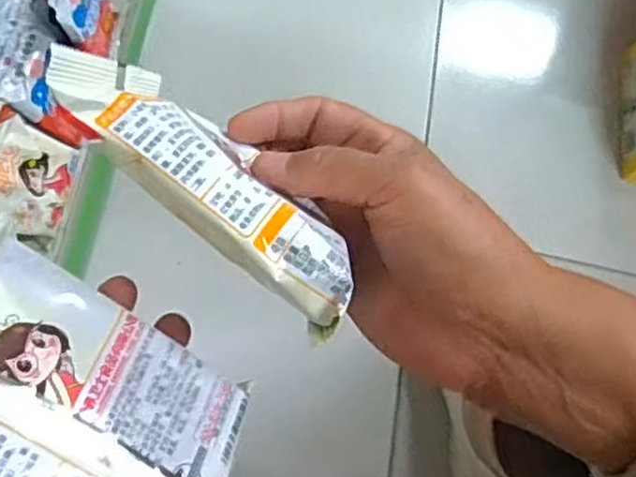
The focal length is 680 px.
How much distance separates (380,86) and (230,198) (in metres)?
0.79

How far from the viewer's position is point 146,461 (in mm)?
235

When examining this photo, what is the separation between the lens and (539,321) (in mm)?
250

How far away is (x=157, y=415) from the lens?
9.56 inches

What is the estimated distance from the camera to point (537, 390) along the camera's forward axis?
0.850ft

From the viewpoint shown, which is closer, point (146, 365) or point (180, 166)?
point (180, 166)

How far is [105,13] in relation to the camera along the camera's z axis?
698 mm

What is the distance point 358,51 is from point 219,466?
79.3 cm

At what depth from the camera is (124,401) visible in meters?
0.24

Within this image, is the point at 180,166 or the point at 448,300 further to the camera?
the point at 448,300

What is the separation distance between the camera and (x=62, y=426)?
223mm

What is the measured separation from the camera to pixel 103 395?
23.4cm

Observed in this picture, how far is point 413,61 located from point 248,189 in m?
0.79

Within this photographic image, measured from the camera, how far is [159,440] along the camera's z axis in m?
0.24

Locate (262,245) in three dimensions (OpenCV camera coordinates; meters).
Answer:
(-0.018, 0.001, 0.212)

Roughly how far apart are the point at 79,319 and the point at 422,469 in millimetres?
592

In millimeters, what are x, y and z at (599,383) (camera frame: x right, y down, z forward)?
(94, 47, 255)

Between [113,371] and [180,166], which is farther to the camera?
[113,371]

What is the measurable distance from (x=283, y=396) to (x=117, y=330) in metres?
0.52

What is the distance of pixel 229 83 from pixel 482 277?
0.78 metres

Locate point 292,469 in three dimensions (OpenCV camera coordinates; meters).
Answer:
(-0.031, 0.231, 0.743)
